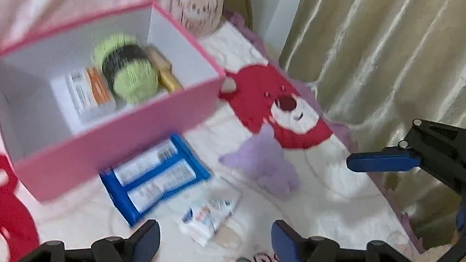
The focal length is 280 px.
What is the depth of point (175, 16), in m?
0.456
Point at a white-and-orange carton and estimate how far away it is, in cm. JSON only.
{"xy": [84, 93], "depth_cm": 36.6}
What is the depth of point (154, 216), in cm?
34.5
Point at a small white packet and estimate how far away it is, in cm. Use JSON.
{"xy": [210, 219], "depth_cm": 33.8}
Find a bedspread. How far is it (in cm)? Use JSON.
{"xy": [25, 214], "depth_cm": 29.9}
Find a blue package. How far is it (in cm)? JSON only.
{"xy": [154, 177], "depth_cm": 35.6}
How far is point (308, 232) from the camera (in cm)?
37.9
